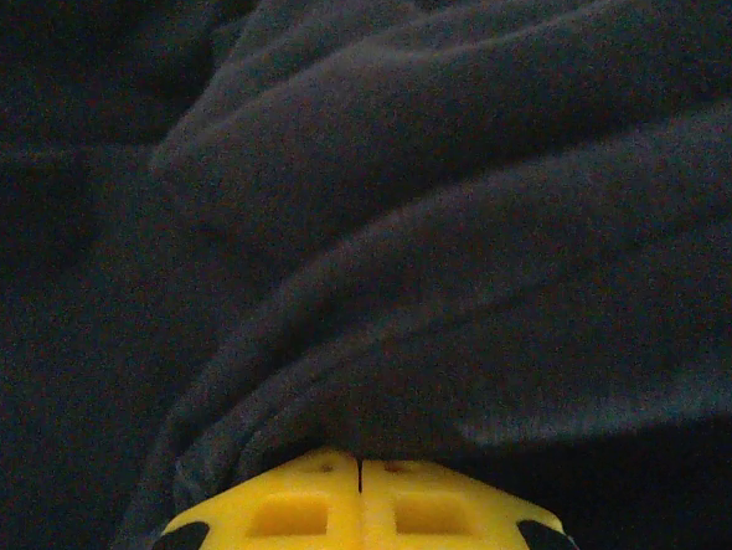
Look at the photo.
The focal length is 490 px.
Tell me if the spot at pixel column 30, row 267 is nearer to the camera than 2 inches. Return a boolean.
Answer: False
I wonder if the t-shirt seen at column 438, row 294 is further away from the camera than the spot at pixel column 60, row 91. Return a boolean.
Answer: False
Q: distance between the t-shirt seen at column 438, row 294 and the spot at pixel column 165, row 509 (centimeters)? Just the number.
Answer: 7.2
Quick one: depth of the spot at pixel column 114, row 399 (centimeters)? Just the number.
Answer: 11.0
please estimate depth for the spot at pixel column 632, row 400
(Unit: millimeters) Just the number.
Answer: 67
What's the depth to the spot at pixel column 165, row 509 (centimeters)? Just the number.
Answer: 9.6
